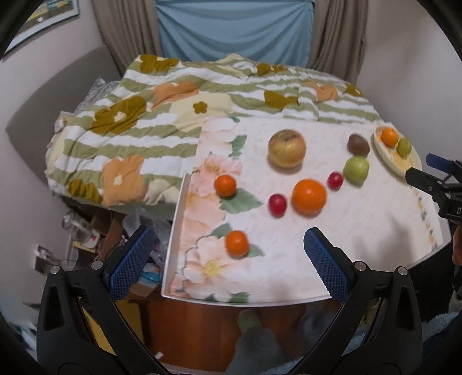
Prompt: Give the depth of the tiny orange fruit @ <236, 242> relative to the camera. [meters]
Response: 0.223

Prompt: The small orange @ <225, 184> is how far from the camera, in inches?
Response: 11.0

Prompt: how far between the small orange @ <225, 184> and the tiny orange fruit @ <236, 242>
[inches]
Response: 3.8

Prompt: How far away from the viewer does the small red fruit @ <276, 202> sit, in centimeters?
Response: 26.5

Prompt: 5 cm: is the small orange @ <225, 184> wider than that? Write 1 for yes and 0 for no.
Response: 0

